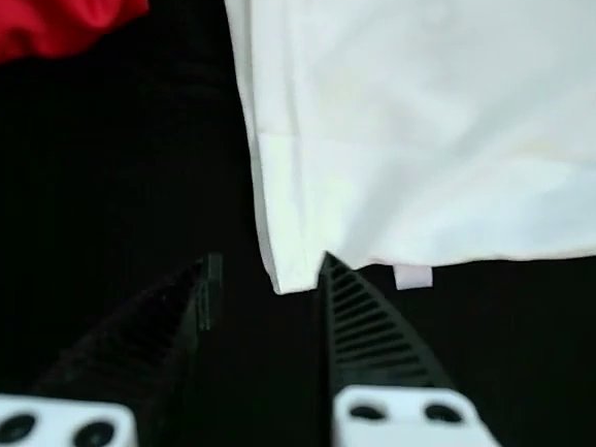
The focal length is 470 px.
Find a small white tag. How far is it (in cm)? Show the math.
Pixel: (414, 278)
Edges: (395, 277), (432, 277)
Apparent span = 432 − 395 = 37 px
Real span ≈ 1.5 cm
Distance = focal length × real span ÷ apparent span = 470 × 1.5 ÷ 37 = 19.1 cm
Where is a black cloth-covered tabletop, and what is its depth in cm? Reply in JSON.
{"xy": [95, 180], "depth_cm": 19.1}
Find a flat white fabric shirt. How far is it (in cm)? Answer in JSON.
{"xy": [424, 106], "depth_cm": 18.9}
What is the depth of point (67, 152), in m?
0.190
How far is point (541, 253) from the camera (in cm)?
18.9
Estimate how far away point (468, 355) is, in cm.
19.4
